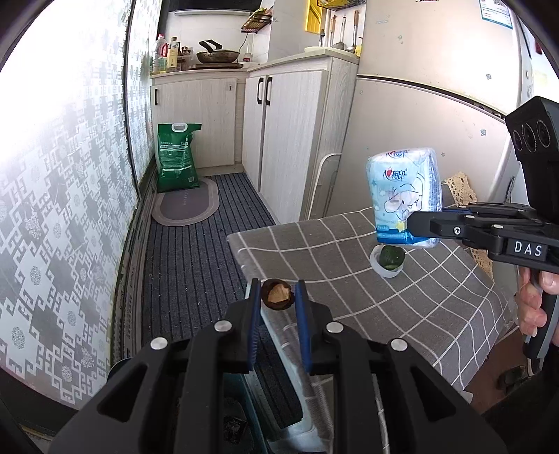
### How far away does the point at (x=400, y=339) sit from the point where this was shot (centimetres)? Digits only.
6.6

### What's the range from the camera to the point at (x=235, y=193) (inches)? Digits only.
47.7

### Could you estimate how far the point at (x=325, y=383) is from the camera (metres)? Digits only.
0.095

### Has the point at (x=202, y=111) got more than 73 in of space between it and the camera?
no

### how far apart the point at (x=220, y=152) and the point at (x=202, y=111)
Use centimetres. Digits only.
30.4

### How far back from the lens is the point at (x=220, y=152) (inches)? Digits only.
51.4

